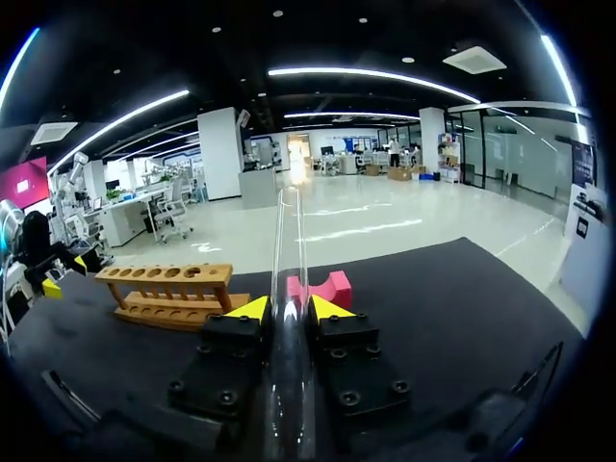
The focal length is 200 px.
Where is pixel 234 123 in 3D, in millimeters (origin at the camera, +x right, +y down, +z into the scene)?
(-1504, -2476, 4425)

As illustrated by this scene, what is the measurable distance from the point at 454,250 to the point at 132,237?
432.3 centimetres

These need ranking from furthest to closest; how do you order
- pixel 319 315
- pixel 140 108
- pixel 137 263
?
pixel 140 108, pixel 137 263, pixel 319 315

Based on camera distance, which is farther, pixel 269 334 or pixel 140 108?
pixel 140 108

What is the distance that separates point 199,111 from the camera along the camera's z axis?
13.663ft

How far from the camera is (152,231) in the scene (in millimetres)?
3203

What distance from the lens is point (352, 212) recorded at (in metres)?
3.226

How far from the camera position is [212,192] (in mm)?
4916

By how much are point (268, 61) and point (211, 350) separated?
147.06 inches

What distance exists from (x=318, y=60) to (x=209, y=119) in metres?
3.057

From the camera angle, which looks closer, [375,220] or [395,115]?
[375,220]

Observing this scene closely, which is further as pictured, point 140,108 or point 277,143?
point 277,143

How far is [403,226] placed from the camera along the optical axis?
8.130ft

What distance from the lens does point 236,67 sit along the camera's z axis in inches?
99.97

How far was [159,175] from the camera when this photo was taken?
3.964 m

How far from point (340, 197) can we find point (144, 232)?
13.247ft

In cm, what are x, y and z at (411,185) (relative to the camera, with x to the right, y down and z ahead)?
(295.2, -99.0, 452.4)

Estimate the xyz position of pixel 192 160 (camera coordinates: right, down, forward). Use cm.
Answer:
(-297.2, -183.8, 511.7)

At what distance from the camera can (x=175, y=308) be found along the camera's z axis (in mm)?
242

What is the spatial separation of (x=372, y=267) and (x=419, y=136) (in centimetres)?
679.9

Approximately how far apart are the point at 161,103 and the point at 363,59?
409.8 centimetres

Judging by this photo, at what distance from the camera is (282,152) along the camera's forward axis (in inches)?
208.92

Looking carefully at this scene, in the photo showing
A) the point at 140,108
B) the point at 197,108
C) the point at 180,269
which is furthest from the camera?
the point at 197,108
